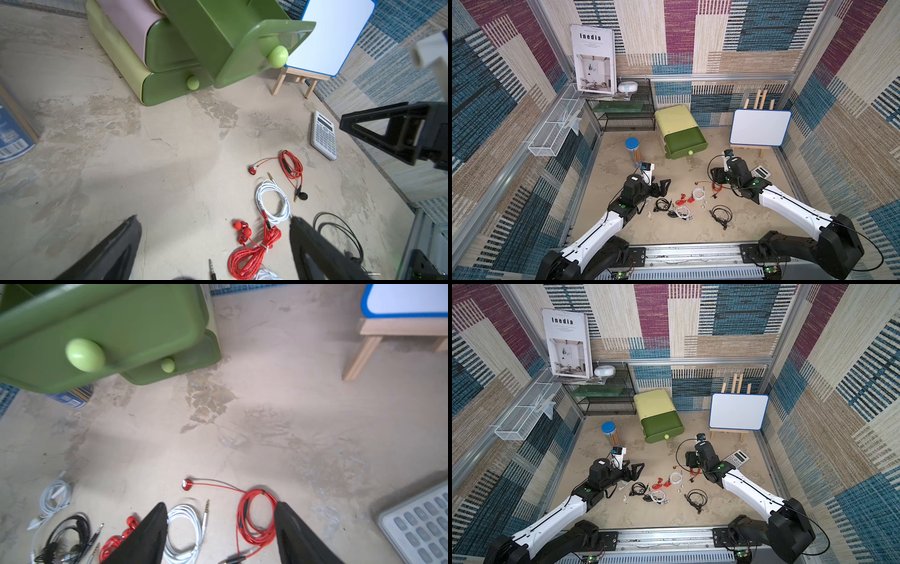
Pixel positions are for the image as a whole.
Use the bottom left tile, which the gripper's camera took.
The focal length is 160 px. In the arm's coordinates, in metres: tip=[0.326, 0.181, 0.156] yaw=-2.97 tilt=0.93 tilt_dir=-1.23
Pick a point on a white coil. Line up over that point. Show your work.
White coil: pixel (187, 531)
Spot straight below the gripper: (244, 508)
Gap right in the picture ~ -0.086 m
Gap up in the picture ~ -0.030 m
Picture right, in the arm's axes = (cos(yaw), sin(yaw)) = (cos(-2.97), sin(-2.97)) = (-0.985, -0.171)
Picture up, in the arm's axes = (-sin(yaw), cos(yaw)) = (0.171, -0.985)
Move = gap right * picture right + gap up * picture up = -0.086 * (-0.985, -0.171) + (-0.030) * (0.171, -0.985) = (0.080, 0.044) m
Goal = tip + move = (0.326, 0.181) + (0.080, 0.044) = (0.406, 0.225) m
Distance to move = sqrt(0.080**2 + 0.044**2) = 0.091 m
Lined up before moving (within 0.02 m)? 0.091 >= 0.02, so no
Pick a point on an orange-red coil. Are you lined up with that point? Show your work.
Orange-red coil: pixel (256, 517)
Spot straight below the gripper: (244, 508)
Gap right in the picture ~ 0.016 m
Gap up in the picture ~ -0.010 m
Picture right, in the arm's axes = (cos(yaw), sin(yaw)) = (cos(-2.97), sin(-2.97)) = (-0.985, -0.171)
Picture up, in the arm's axes = (-sin(yaw), cos(yaw)) = (0.171, -0.985)
Move = gap right * picture right + gap up * picture up = 0.016 * (-0.985, -0.171) + (-0.010) * (0.171, -0.985) = (-0.017, 0.007) m
Goal = tip + move = (0.326, 0.181) + (-0.017, 0.007) = (0.309, 0.188) m
Distance to move = sqrt((-0.017)**2 + 0.007**2) = 0.018 m
Lined up (within 0.02 m)? 0.018 < 0.02, so yes
